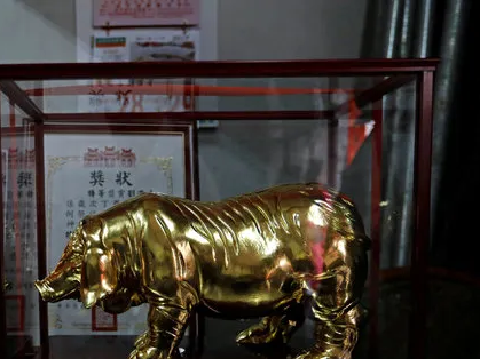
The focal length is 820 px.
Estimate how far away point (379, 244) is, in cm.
101.9
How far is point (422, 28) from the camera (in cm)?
117.9
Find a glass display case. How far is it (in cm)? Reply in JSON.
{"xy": [212, 255], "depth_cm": 95.6}
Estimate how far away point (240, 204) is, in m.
0.986
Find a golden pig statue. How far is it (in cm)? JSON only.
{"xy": [223, 270], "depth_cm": 95.7}
